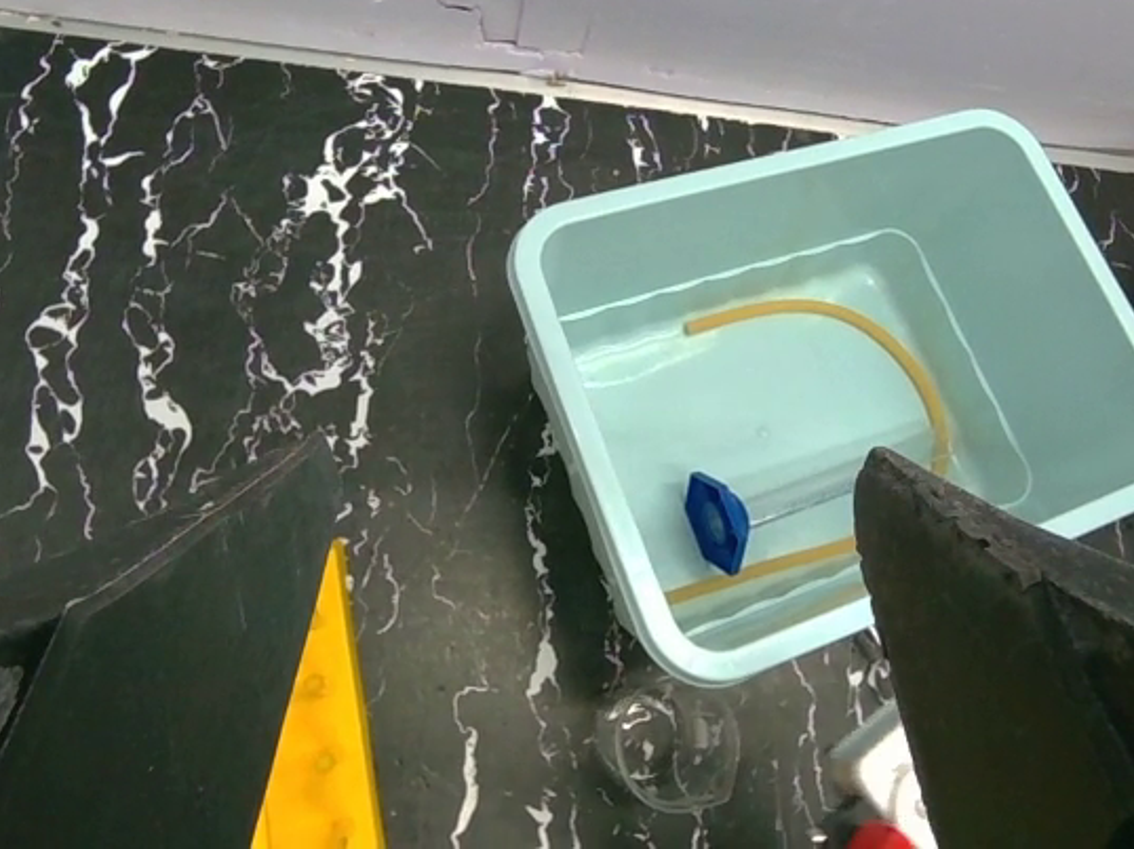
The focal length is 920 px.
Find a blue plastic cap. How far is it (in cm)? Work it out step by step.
Position in the image: (715, 510)
Edge pixels: (717, 481), (717, 567)
Span in the image = 567 − 481 = 86 px
Physical span ≈ 4.9 cm
Distance from the camera = focal length × physical span ÷ span in the image = 920 × 4.9 ÷ 86 = 52.4 cm
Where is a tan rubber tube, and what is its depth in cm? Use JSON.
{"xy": [795, 306], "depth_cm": 57.3}
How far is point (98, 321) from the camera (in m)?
0.491
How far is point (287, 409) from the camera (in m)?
0.495
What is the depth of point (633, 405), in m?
0.531
